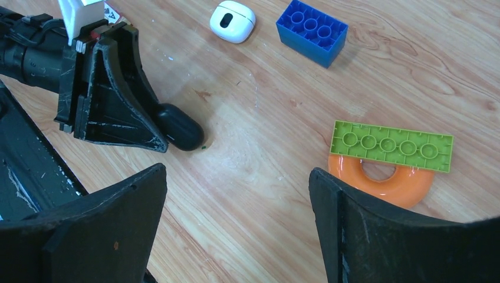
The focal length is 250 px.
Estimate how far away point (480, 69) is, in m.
0.241
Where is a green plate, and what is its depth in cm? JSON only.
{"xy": [392, 146], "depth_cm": 22.3}
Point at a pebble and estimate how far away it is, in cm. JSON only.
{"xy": [180, 127], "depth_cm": 27.3}
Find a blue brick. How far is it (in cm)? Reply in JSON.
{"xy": [312, 32], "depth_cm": 25.1}
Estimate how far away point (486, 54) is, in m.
0.242
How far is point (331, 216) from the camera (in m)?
0.107
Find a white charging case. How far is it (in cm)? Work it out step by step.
Position in the image: (232, 21)
Edges: (213, 12), (252, 31)
Apparent size = √((252 − 213)² + (31 − 12)²) = 43 px
Actual size ≈ 5.4 cm
Distance = focal length × actual size / apparent size = 250 × 5.4 / 43 = 31.4 cm
